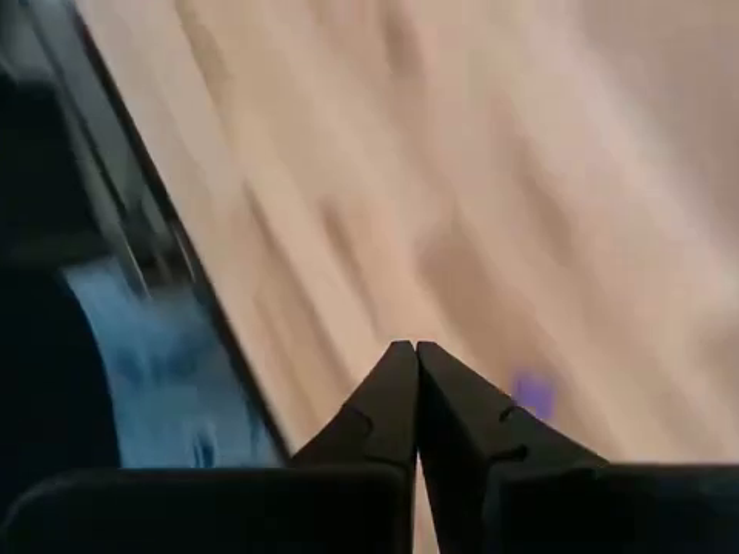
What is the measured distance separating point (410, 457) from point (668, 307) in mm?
194

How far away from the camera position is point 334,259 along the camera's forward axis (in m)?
0.33

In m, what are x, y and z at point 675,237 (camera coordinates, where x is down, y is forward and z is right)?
(-0.016, 0.206, 0.128)

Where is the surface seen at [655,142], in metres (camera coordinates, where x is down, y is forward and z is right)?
(-0.056, 0.205, 0.119)

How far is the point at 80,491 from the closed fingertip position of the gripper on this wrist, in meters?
0.08

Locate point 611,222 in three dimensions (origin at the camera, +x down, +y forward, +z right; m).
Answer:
(-0.024, 0.220, 0.108)

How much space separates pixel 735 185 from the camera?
7.49 inches

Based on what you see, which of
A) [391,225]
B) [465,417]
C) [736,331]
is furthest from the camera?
[391,225]

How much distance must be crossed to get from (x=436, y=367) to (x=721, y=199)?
0.17 m

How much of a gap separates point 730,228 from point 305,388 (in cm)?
27.5

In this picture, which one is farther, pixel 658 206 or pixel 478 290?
pixel 478 290

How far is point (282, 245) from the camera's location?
0.36 metres

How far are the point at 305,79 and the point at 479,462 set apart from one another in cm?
30.3

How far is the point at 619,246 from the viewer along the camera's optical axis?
22.0 centimetres

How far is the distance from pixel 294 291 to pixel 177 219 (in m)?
0.15

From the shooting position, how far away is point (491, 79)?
0.24m

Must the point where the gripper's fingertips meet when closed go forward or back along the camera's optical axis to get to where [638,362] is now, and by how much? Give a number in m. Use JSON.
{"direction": "forward", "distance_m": 0.113}

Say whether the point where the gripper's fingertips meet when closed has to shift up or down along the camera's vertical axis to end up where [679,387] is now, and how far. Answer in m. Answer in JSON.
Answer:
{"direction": "down", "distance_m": 0.029}

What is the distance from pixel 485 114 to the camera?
0.25m

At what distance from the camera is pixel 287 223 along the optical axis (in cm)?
35.2

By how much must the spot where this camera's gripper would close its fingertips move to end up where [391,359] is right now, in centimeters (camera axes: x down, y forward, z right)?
(-0.3, -1.6, -0.7)

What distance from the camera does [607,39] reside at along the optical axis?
0.21m

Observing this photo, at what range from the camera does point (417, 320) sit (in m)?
0.29

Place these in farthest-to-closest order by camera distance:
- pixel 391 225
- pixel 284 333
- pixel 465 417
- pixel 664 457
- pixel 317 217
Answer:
pixel 284 333, pixel 317 217, pixel 391 225, pixel 664 457, pixel 465 417

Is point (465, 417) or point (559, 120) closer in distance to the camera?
point (465, 417)

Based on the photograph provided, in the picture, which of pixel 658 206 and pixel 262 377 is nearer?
pixel 658 206

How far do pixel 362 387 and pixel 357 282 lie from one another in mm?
239
